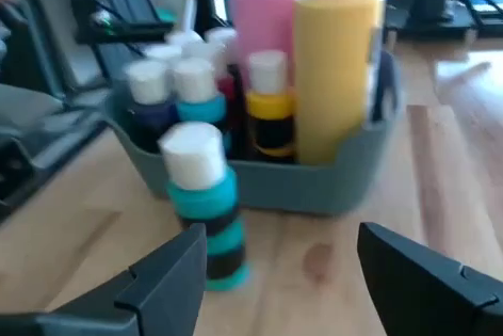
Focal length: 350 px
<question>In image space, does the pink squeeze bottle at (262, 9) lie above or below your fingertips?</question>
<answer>above</answer>
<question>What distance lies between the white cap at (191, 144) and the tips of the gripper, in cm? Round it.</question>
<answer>7</answer>
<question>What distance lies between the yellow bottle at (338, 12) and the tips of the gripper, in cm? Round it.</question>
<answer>13</answer>
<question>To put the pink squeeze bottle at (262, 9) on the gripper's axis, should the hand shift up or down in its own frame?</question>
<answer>up</answer>
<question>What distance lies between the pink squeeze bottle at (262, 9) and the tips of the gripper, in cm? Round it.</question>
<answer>18</answer>
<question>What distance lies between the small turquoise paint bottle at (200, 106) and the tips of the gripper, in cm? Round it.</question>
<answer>15</answer>
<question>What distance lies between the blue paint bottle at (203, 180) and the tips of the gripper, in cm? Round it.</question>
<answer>6</answer>
